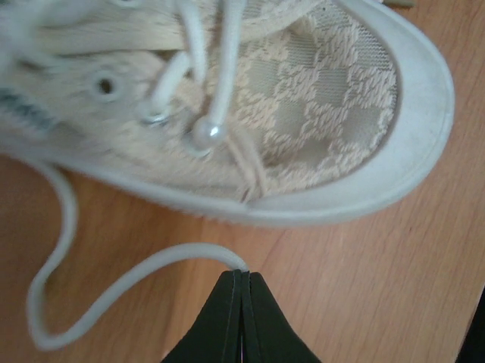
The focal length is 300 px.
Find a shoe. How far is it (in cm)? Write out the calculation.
Pixel: (337, 124)
Edge pixels: (64, 166), (453, 85)
Apparent size = √((453 - 64)² + (166 - 85)²) = 397 px
True size ≈ 13.2 cm
Depth = focal length · true size / apparent size = 300 · 13.2 / 397 = 10.0 cm
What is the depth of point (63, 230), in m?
0.138
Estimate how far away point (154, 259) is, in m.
0.141
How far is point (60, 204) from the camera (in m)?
0.137
